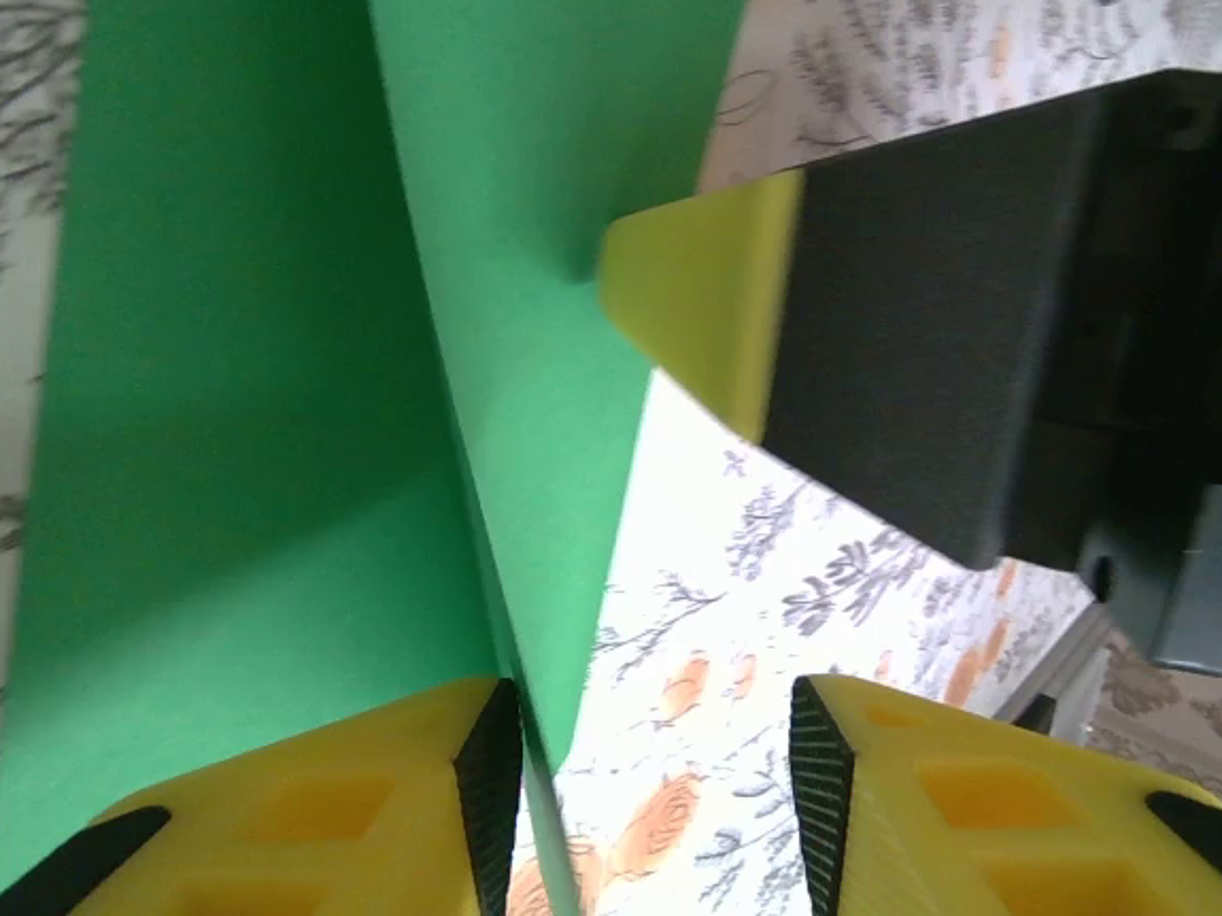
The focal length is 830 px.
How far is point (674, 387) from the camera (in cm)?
16.3
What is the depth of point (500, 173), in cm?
12.0
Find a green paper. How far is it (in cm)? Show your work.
Position in the image: (253, 570)
Endpoints: (48, 379), (449, 427)
Size in pixels = sqrt((449 - 48)**2 + (427 - 379)**2) = 404 px
Real size ~ 5.1 cm
Depth = focal length * real size / size in pixels = 830 * 5.1 / 404 = 10.5 cm
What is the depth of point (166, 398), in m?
0.09
